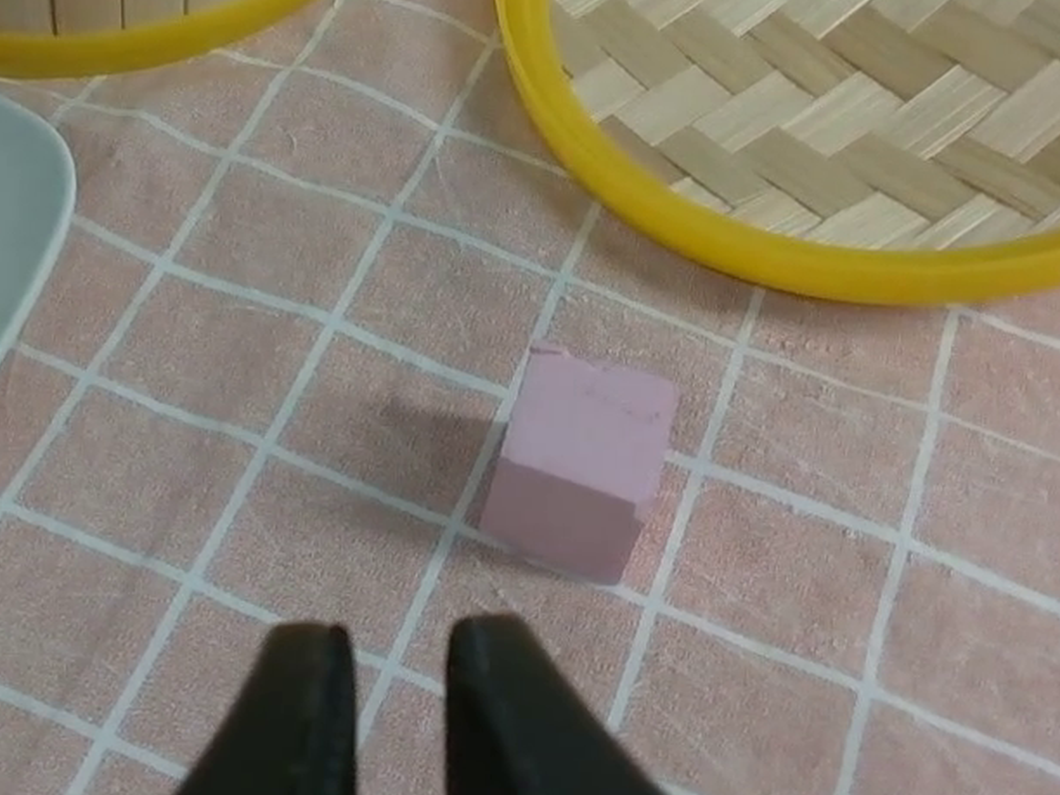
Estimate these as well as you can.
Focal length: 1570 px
Seen from the camera, the pink cube at (593, 409) lies at a depth of 0.35 metres.
Measured along its longest side, the pink cube at (593, 409) is about 0.05 metres.
